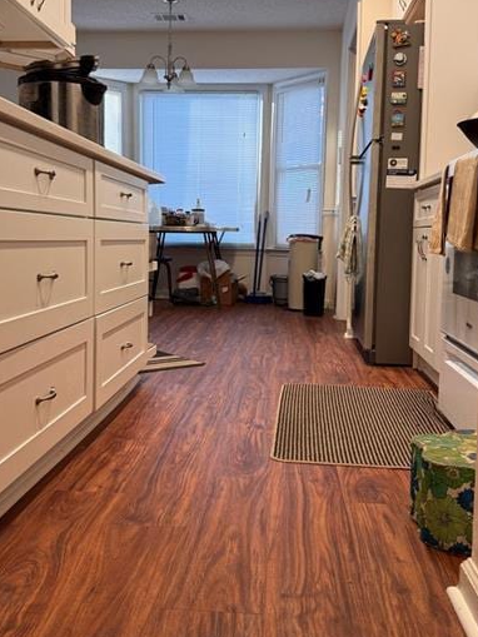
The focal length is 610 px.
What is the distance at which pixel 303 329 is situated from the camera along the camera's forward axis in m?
4.33

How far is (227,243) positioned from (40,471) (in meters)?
4.96

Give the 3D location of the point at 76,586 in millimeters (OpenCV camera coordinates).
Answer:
(-282, 464, 1095)

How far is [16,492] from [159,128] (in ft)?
18.2

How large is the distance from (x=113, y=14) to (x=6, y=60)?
3.15 meters

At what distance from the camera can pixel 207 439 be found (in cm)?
191

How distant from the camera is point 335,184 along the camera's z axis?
18.0 feet

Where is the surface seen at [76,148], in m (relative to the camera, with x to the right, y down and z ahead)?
(-0.43, -0.45, 1.59)

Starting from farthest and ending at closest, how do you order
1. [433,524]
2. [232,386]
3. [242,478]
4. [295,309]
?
1. [295,309]
2. [232,386]
3. [242,478]
4. [433,524]

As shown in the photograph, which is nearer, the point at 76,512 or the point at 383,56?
the point at 76,512

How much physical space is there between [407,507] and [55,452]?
0.88 meters

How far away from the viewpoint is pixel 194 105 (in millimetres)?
6291

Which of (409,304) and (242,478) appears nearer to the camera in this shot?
(242,478)

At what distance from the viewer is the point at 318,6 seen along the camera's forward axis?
4.91 m

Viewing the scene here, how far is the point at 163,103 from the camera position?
20.7 ft

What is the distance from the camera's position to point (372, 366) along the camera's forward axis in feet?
10.1

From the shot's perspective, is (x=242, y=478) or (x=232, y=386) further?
(x=232, y=386)

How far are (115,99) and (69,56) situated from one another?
409 cm

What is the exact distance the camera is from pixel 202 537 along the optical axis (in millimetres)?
1291

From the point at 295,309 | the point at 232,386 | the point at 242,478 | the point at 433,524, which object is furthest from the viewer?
the point at 295,309

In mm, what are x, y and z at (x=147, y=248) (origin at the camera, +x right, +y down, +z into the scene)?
(-384, -294, 2540)

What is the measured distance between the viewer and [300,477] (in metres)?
1.62

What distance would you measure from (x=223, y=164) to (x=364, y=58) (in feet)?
9.60
